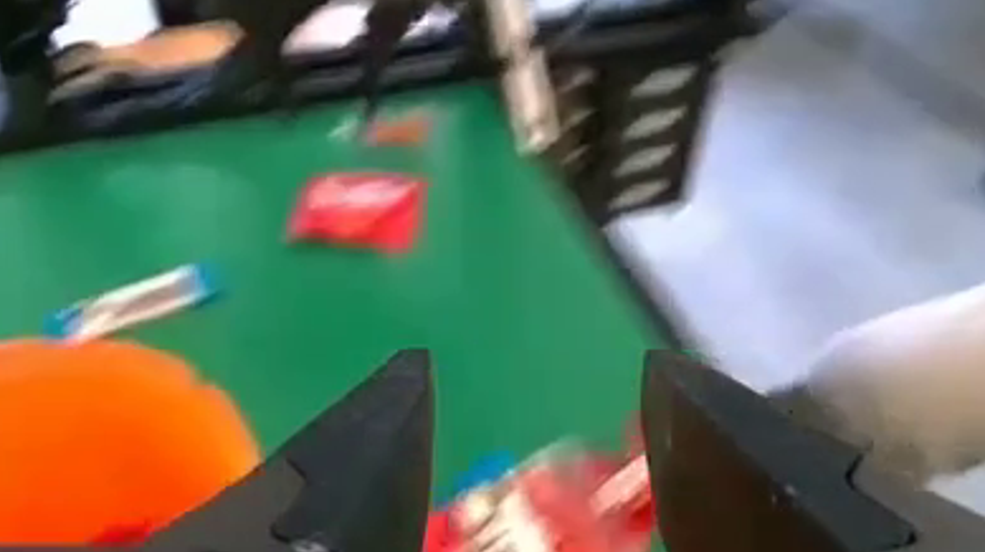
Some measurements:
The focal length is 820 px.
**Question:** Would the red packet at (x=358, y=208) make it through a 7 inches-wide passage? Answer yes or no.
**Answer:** Yes

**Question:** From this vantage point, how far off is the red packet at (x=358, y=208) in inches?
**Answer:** The depth is 22.3 inches.

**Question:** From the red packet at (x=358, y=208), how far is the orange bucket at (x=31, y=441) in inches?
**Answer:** approx 11.4 inches

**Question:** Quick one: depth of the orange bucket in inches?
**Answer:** It's 12.4 inches away.

